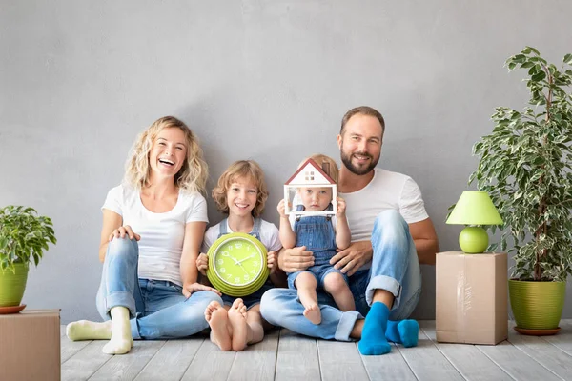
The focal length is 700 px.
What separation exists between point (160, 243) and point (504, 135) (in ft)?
5.25

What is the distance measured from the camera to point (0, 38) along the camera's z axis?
3361 mm

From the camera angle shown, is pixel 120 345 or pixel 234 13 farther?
pixel 234 13

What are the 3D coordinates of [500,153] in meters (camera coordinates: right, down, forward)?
(0.92, -0.16, 2.99)

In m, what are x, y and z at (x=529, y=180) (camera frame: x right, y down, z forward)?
(1.03, -0.04, 2.93)

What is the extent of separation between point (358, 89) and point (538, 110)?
35.1 inches

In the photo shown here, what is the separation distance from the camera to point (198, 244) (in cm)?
320

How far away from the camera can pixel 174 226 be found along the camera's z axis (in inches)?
126

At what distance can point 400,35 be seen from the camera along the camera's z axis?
3363mm

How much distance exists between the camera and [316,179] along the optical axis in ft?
9.22

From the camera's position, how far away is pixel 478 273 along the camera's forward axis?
2.72 metres

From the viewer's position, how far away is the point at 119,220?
127 inches

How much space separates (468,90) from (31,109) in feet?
6.97

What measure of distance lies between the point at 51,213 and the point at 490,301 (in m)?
2.07

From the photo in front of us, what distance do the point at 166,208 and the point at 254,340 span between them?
2.75 ft

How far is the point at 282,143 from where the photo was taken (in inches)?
133

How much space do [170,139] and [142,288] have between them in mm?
694

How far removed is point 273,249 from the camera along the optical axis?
322 centimetres

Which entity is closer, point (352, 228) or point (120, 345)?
point (120, 345)

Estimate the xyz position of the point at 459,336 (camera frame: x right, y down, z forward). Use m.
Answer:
(0.68, 0.57, 2.72)

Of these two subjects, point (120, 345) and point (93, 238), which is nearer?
point (120, 345)
